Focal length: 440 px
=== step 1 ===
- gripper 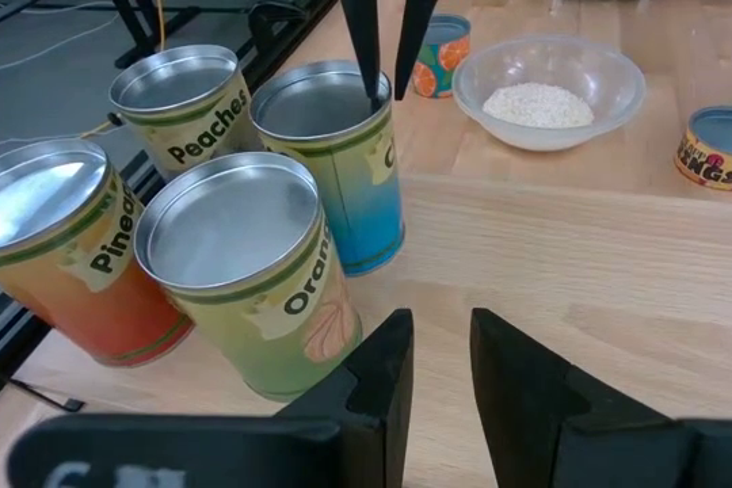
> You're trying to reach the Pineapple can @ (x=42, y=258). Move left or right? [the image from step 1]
Left, that's it.
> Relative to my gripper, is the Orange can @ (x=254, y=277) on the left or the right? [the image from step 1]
Hmm, left.
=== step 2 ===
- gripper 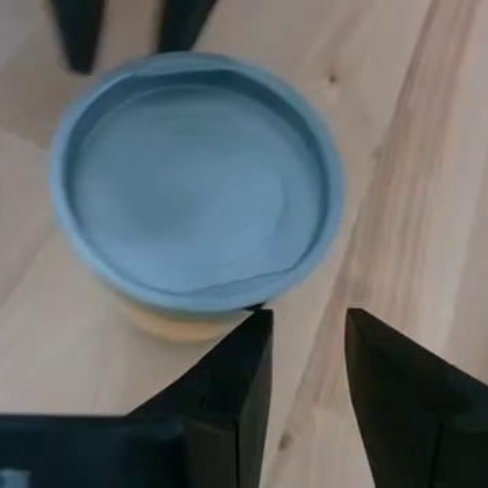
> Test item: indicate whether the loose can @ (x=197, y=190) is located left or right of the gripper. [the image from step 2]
It's left for the loose can @ (x=197, y=190).
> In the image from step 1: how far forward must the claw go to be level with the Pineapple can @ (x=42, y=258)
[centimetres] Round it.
About 6cm, forward only.
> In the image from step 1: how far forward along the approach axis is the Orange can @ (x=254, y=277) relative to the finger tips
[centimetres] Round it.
Around 3cm to go.
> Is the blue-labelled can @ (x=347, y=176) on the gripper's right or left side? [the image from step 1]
I'd say left.
